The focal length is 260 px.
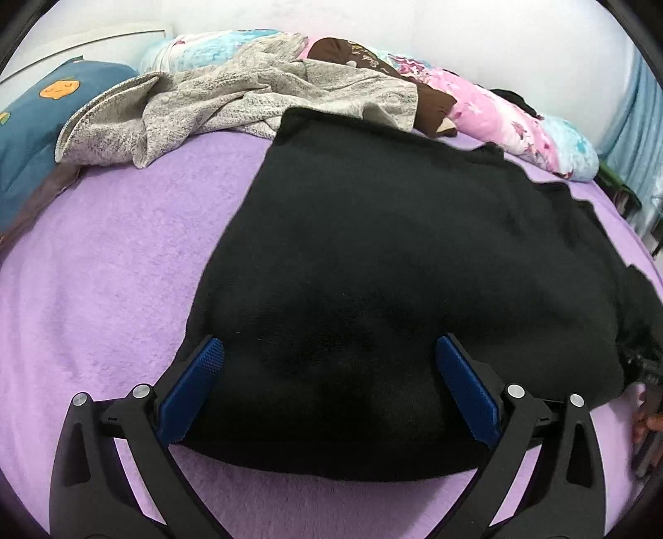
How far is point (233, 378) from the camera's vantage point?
0.340 ft

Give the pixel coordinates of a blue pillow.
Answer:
(37, 124)

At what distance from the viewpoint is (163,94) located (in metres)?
0.276

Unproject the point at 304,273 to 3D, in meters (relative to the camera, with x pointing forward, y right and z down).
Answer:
(0.133, -0.013, 0.000)

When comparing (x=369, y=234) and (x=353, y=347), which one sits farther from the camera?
(x=369, y=234)

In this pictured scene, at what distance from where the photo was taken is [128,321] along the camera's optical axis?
0.416 feet

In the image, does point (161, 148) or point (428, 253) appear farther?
point (161, 148)

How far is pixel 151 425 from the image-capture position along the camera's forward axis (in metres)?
0.050

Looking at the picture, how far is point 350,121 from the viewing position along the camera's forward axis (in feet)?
0.764

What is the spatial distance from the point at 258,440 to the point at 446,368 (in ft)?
0.291

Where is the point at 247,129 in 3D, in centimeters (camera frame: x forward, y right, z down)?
(36.5, -13.7, -23.7)

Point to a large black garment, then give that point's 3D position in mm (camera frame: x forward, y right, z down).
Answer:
(394, 257), at (142, 37, -8)

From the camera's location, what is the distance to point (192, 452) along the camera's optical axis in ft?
0.289

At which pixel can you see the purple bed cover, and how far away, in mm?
(116, 257), 159 mm

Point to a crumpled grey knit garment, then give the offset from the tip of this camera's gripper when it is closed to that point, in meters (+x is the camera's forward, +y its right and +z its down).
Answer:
(232, 95), offset (0.228, -0.174, -0.353)

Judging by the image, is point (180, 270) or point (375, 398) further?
point (180, 270)

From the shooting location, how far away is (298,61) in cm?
42.1

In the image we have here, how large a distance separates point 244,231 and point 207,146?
0.265m

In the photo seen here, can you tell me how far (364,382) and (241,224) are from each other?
116 mm

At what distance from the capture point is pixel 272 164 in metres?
0.196

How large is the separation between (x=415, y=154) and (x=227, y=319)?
224 mm
